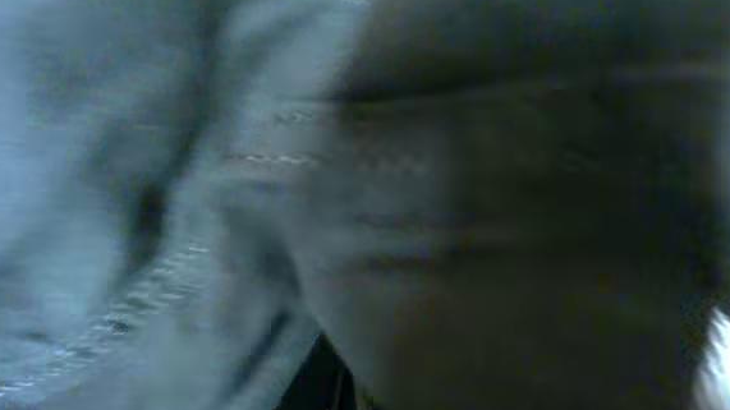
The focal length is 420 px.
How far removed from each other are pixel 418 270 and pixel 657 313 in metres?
0.055

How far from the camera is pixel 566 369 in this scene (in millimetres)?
95

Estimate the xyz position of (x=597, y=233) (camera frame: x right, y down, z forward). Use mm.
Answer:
(59, 7, 107)

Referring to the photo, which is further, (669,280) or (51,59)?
(51,59)

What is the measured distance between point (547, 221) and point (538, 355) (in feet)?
0.110

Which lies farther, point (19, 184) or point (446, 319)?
point (19, 184)

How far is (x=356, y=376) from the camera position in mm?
70

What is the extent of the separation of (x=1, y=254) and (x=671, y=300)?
0.619ft

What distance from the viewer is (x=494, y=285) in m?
0.103

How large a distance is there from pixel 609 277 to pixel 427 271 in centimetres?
4.4

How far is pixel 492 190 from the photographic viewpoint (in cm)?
11.3

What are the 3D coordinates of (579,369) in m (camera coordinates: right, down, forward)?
(0.048, 0.037, 0.094)

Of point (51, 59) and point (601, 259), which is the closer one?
point (601, 259)

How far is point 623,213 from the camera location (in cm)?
10.9

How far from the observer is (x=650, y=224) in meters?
0.107

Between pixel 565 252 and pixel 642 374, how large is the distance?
0.030 m

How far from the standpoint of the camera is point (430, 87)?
0.414 feet

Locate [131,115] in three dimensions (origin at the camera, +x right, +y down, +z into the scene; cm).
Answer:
(-7.4, -2.8, 12.7)

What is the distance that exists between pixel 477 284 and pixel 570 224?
30 mm

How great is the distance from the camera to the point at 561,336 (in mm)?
98

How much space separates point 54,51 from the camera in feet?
0.422
